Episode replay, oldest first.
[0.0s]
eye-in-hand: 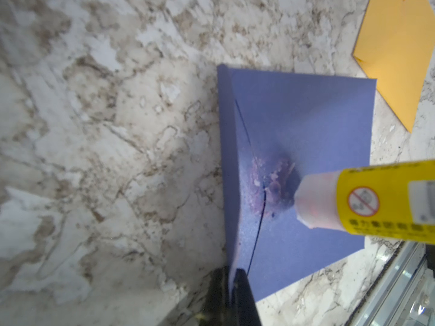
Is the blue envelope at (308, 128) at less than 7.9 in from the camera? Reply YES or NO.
YES.
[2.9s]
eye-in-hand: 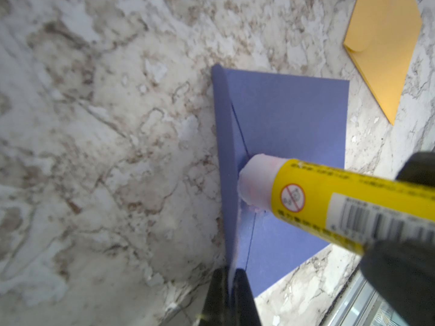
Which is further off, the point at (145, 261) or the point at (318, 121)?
The point at (318, 121).
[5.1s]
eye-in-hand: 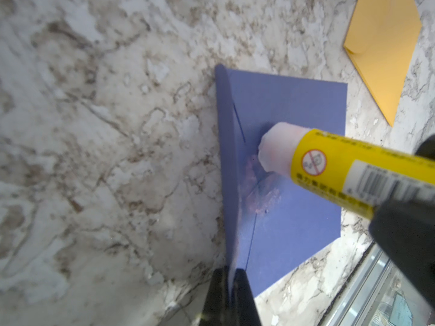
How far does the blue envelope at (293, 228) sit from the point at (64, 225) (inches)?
4.2 in.
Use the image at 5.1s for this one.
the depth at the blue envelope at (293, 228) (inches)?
4.6 in.
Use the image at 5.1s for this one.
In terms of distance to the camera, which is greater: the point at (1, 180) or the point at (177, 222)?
The point at (177, 222).
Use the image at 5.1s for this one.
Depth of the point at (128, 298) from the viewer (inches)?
2.9 in.
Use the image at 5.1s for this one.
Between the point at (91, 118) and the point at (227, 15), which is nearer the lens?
The point at (91, 118).
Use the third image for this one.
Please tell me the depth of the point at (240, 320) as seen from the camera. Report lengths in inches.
2.5 in.
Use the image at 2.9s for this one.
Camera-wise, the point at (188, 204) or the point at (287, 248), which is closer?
The point at (188, 204).
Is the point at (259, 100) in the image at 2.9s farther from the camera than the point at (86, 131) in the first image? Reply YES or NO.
YES.
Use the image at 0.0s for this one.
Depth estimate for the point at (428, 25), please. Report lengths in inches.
7.1 in.
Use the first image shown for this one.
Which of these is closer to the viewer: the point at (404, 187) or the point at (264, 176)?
The point at (404, 187).
